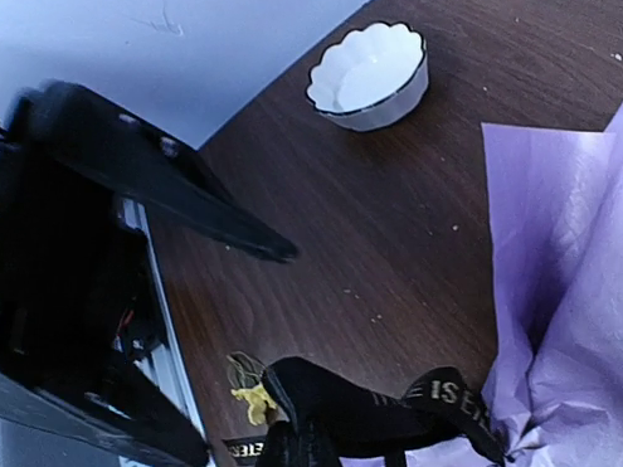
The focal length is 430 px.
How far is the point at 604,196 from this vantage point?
170mm

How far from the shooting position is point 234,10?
0.546m

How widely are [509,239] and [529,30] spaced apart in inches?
13.12

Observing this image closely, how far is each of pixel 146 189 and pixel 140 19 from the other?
20.61 inches

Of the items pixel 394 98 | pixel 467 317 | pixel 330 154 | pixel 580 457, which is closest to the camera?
pixel 580 457

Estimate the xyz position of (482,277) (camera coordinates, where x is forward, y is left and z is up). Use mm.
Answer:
(302, -128, -34)

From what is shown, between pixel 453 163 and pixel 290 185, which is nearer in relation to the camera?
pixel 453 163

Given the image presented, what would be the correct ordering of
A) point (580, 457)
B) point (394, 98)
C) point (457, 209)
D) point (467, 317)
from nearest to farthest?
point (580, 457) → point (467, 317) → point (457, 209) → point (394, 98)

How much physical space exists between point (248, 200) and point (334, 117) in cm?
13.8

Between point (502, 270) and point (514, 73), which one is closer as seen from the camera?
point (502, 270)

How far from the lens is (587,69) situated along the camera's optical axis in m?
0.323

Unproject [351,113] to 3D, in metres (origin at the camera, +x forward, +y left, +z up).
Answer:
(0.396, -0.039, 0.114)

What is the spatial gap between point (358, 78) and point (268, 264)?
23.7 cm

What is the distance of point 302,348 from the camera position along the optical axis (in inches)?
14.00

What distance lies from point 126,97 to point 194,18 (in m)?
0.153

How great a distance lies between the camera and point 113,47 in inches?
20.03

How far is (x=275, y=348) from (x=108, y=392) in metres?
0.250

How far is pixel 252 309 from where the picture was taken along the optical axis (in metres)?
0.405

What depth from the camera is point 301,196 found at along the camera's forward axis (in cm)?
44.1

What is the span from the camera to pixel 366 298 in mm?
346

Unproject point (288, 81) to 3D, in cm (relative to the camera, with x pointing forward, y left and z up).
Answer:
(55.6, 3.0, 20.7)

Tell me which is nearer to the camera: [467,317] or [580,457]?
[580,457]

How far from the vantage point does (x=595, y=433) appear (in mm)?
165
